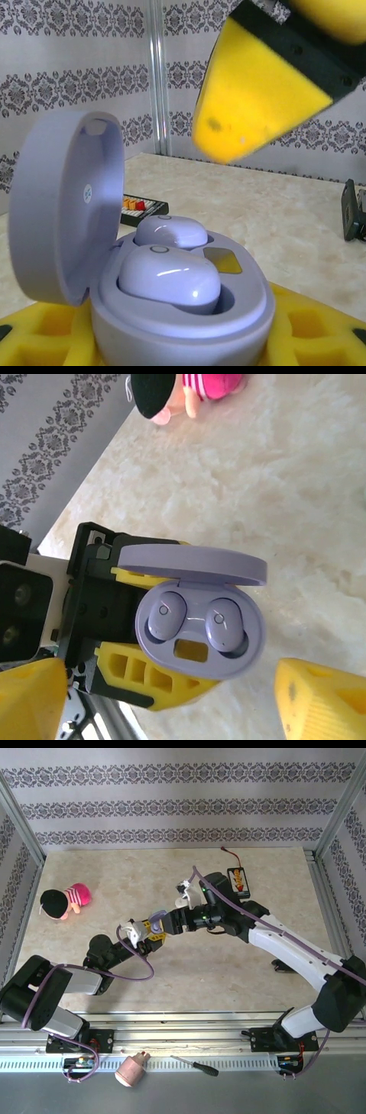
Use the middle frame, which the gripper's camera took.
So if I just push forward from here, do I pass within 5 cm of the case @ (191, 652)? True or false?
True.

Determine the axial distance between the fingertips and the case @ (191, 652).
0.032 m.

